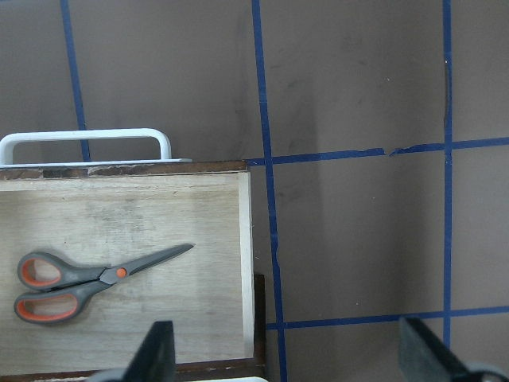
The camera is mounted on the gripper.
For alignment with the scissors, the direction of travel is left.
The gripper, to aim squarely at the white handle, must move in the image up.
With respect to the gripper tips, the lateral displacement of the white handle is 10.0 inches to the left.
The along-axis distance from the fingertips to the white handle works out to 8.2 inches.
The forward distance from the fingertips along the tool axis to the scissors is 8.9 inches.
